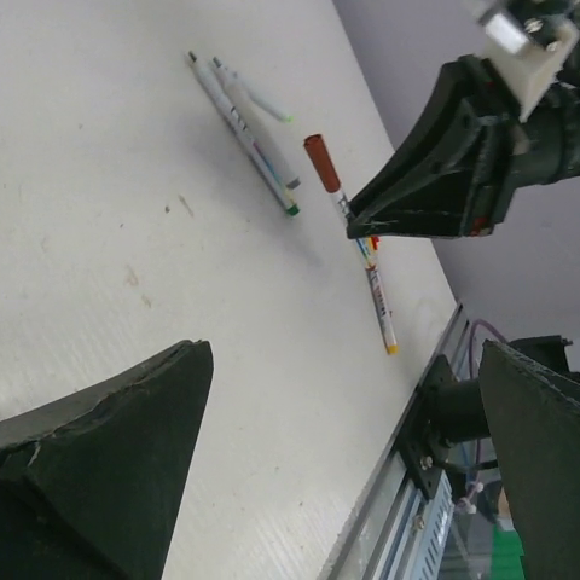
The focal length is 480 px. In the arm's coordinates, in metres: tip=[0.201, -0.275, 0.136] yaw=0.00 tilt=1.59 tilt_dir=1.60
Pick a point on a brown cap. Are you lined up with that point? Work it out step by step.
Brown cap: at (315, 150)
Going straight down, the gripper lands at: (111, 435)
Error right in the picture ≈ 0.011 m
Error up in the picture ≈ 0.156 m
Picture right, in the arm's axes = (cos(yaw), sin(yaw)) = (cos(0.00), sin(0.00)) = (1.000, 0.000)
Picture up, in the arm's axes = (-sin(yaw), cos(yaw)) = (0.000, 1.000)
Move = error right · picture right + error up · picture up = 0.011 · (1.000, 0.000) + 0.156 · (0.000, 1.000) = (0.011, 0.156) m
New position = tip + move = (0.201, -0.275) + (0.011, 0.156) = (0.212, -0.119) m
Length of the move = √(0.011² + 0.156²) = 0.156 m
Lined up (within 0.02 m)? 0.156 ≥ 0.02, so no
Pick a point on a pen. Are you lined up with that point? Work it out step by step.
Pen: at (206, 77)
Going straight down, the gripper lands at: (111, 435)
Error right in the picture ≈ -0.036 m (measured in the arm's xy plane; from this camera angle, the point appears right of the landing spot)
Error up in the picture ≈ 0.246 m
Picture right, in the arm's axes = (cos(yaw), sin(yaw)) = (cos(0.00), sin(0.00)) = (1.000, 0.000)
Picture up, in the arm's axes = (-sin(yaw), cos(yaw)) = (0.000, 1.000)
Move = error right · picture right + error up · picture up = -0.036 · (1.000, 0.000) + 0.246 · (0.000, 1.000) = (-0.036, 0.246) m
New position = tip + move = (0.201, -0.275) + (-0.036, 0.246) = (0.165, -0.029) m
Length of the move = √((-0.036)² + 0.246²) = 0.249 m
Lined up (within 0.02 m)? 0.249 ≥ 0.02, so no
